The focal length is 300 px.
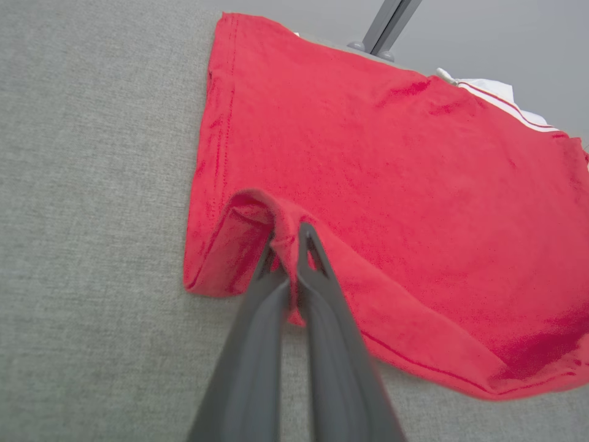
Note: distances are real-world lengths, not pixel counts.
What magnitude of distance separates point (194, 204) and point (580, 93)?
935 mm

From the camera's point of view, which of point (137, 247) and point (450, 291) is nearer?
point (137, 247)

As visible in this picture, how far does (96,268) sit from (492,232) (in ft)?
0.826

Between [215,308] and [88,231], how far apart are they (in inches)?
2.68

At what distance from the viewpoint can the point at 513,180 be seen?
0.864ft

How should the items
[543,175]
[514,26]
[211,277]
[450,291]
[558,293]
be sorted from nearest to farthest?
[211,277] < [450,291] < [558,293] < [543,175] < [514,26]

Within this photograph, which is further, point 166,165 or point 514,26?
point 514,26

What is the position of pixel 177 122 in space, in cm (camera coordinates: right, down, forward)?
(-7.1, -6.0, 18.1)

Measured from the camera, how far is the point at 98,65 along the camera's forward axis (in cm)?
18.7

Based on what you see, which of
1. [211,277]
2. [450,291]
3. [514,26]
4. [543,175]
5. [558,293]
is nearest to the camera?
[211,277]

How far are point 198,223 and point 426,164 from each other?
18.0 centimetres

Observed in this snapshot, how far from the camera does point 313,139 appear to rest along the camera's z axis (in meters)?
0.207

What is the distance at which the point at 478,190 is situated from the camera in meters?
0.239

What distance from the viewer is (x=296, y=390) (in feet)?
0.437

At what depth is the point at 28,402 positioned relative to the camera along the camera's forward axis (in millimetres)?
107

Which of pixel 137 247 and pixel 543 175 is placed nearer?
pixel 137 247

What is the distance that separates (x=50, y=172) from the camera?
145mm

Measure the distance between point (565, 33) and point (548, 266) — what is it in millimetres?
624

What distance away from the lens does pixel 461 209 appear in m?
0.221

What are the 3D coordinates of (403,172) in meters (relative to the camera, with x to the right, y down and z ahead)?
(0.081, -0.036, 0.222)

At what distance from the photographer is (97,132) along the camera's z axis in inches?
6.40

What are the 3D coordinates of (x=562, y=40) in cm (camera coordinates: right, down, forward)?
(54.1, -36.5, 56.0)

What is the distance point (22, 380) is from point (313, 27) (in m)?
0.636
